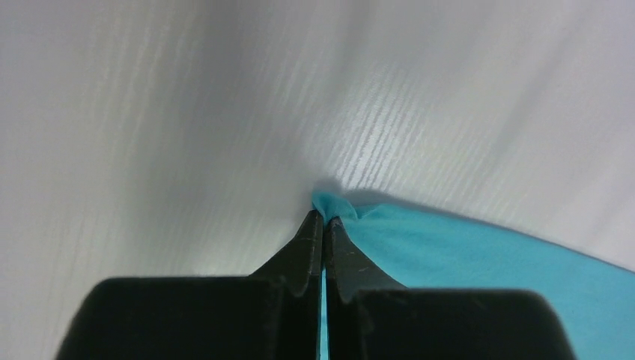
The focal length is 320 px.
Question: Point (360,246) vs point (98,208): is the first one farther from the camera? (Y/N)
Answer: Y

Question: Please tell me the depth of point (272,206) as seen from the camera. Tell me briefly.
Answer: The depth at point (272,206) is 0.144 metres.

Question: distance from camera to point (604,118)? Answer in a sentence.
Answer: The estimated depth of point (604,118) from the camera is 0.151 metres.

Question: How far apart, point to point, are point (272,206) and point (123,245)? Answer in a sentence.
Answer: Taking depth into account, point (272,206) and point (123,245) are 0.068 metres apart.

